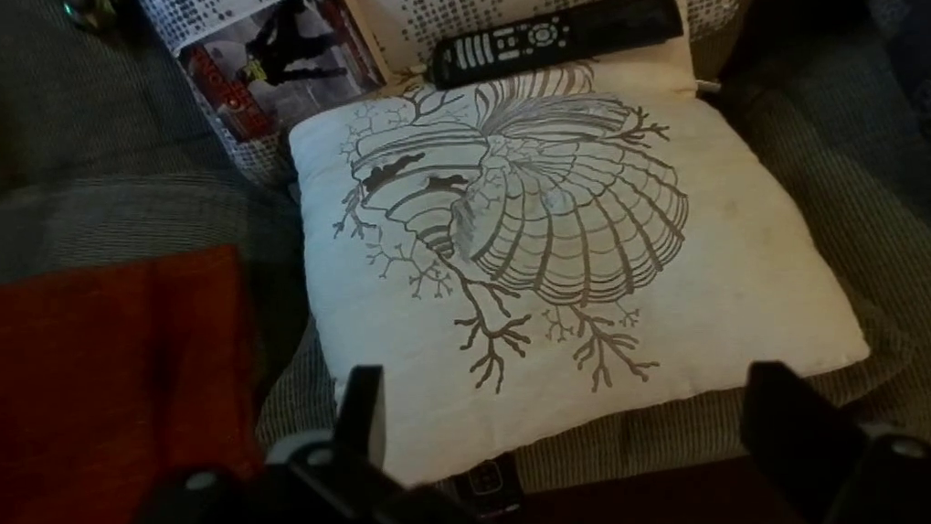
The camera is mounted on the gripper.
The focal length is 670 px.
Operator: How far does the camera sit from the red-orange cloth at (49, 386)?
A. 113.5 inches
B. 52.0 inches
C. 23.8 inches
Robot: C
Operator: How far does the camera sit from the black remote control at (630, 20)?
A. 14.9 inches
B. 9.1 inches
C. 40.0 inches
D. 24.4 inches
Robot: D
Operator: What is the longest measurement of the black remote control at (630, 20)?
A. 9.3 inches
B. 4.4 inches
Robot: A
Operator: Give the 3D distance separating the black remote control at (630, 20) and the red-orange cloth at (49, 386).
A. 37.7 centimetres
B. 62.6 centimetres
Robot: B
